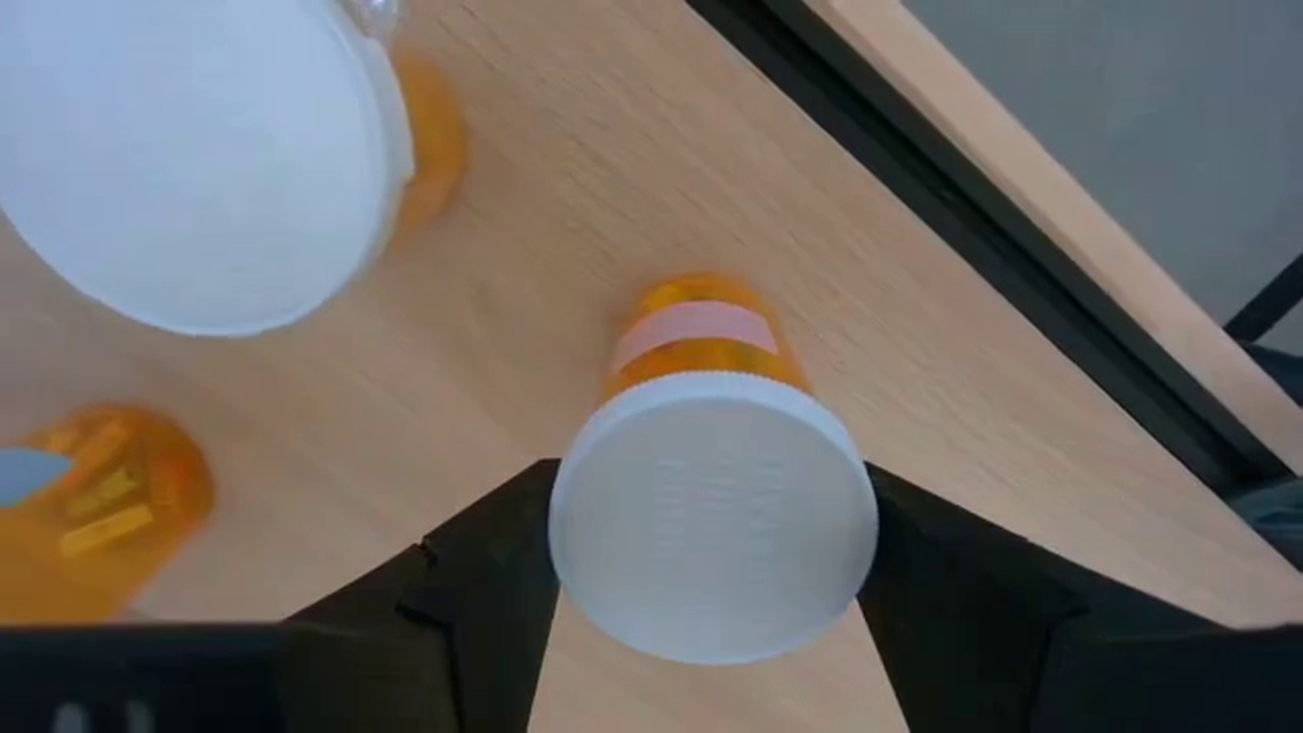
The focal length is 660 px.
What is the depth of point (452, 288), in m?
0.151
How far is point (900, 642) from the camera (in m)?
0.085
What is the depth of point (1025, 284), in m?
0.169
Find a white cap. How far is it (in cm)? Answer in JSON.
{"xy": [713, 528], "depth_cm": 8.6}
